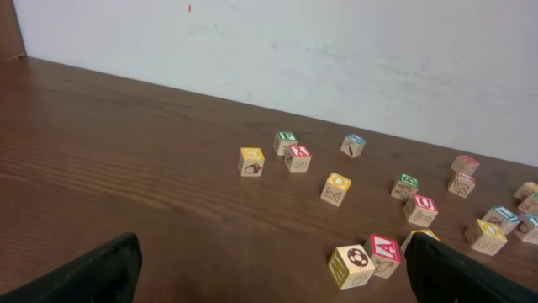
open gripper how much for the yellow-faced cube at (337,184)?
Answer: 0.028 m
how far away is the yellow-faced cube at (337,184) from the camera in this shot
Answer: 0.369 m
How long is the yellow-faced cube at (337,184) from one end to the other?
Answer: 0.041 m
